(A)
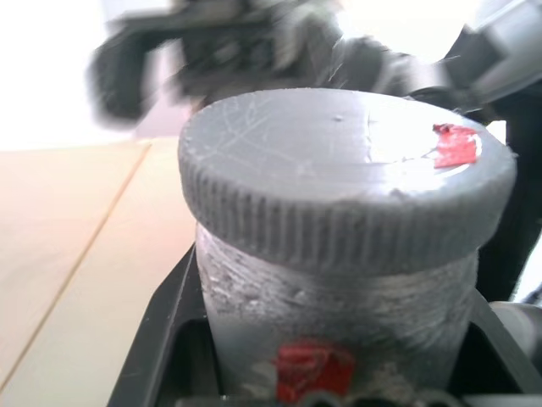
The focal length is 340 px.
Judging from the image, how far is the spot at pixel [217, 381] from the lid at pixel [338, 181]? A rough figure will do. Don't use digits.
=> forty-five millimetres
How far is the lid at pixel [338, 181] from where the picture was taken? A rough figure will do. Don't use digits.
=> fifty millimetres
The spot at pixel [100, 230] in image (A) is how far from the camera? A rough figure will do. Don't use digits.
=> four hundred eighteen millimetres
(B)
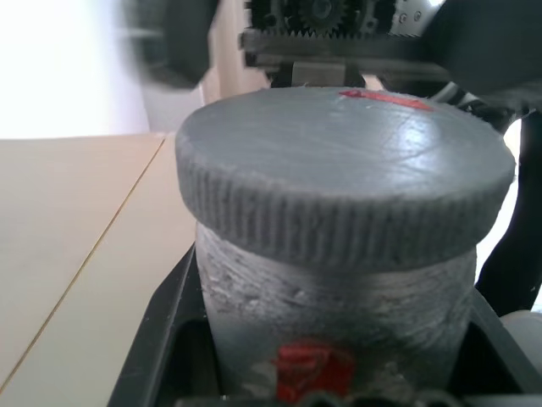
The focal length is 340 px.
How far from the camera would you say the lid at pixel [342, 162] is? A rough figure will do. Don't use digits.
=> fifty-five millimetres
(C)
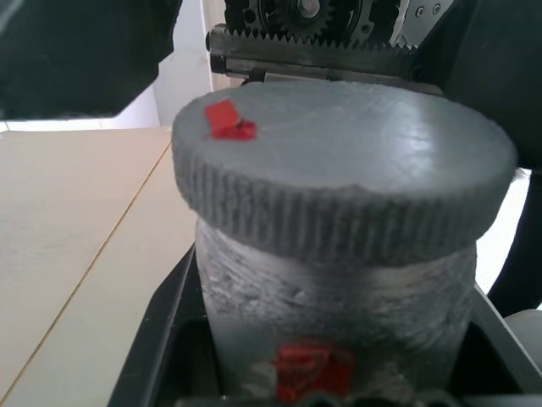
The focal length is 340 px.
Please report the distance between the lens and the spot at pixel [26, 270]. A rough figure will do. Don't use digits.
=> three hundred fifty-two millimetres
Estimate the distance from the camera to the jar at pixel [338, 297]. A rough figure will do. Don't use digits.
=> fifty-five millimetres
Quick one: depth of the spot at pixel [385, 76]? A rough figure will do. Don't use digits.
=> ninety-three millimetres
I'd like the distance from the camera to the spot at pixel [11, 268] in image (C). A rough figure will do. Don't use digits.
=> three hundred fifty-six millimetres
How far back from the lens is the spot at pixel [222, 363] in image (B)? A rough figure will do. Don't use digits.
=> sixty-three millimetres
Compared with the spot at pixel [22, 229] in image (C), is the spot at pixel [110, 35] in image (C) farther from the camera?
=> no
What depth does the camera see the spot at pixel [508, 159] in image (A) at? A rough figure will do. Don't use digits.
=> fifty-six millimetres
